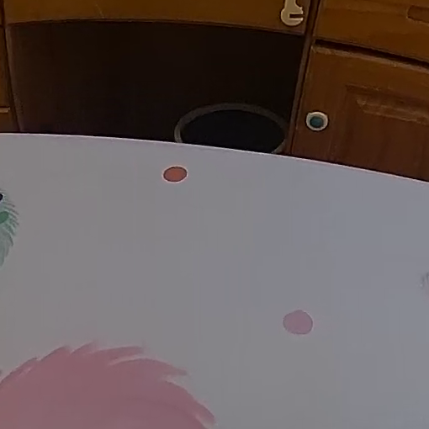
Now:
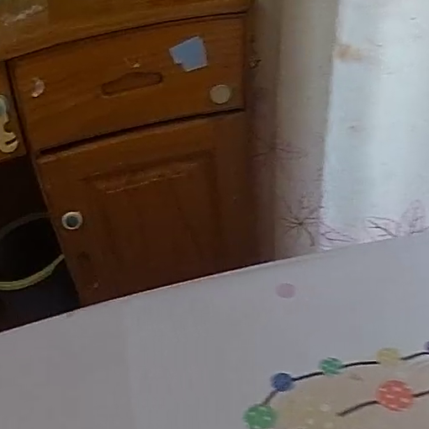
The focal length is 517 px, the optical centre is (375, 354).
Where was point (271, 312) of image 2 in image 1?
out of view
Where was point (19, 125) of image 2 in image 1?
[311, 5]
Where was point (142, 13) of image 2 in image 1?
out of view
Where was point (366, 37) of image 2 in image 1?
out of view
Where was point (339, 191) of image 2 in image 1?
out of view
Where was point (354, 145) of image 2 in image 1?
out of view
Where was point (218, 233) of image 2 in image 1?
out of view
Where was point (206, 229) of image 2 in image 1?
out of view
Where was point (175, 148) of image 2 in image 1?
out of view
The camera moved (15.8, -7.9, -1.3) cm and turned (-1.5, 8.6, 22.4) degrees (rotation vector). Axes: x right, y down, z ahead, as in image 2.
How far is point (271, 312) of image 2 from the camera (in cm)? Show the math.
Same point in image 1: out of view, so can't triangulate
Depth ≈ 32.1 cm
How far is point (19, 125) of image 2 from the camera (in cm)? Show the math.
Same point in image 1: (311, 5)
Lens distortion: too large to triangulate
Depth ≈ 55.4 cm
